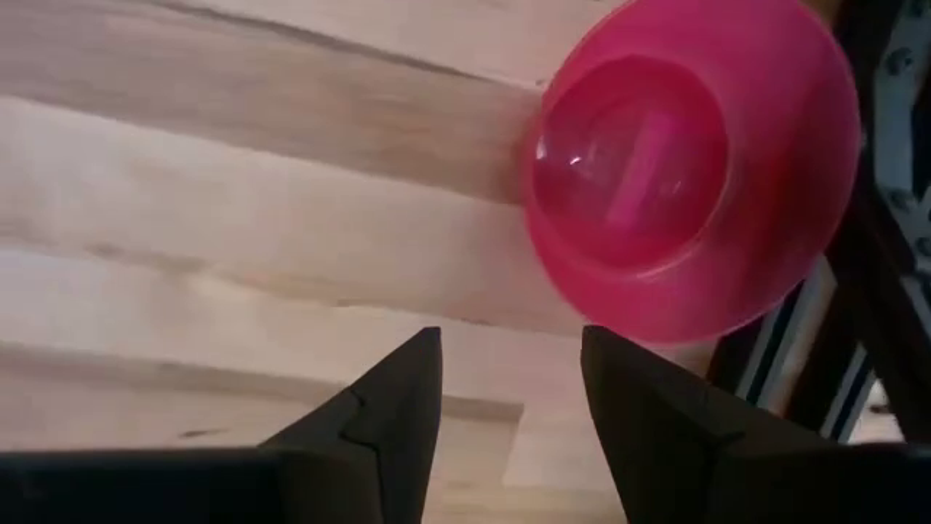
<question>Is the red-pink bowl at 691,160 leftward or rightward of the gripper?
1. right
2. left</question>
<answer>1.</answer>
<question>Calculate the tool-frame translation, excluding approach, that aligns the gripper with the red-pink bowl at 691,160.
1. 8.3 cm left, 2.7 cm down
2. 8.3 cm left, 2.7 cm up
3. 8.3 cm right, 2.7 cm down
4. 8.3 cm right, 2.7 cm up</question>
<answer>4.</answer>
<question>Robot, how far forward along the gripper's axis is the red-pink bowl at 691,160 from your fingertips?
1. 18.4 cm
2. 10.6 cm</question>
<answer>2.</answer>
